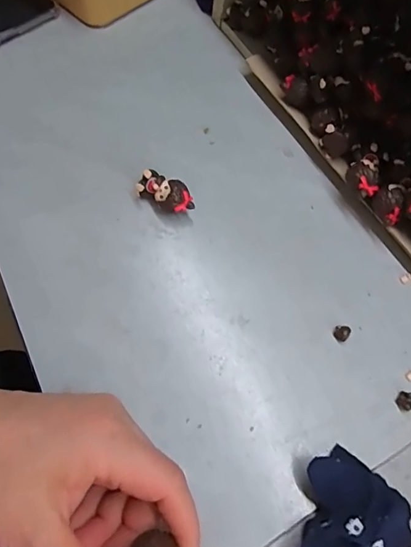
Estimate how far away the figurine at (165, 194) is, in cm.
32.0
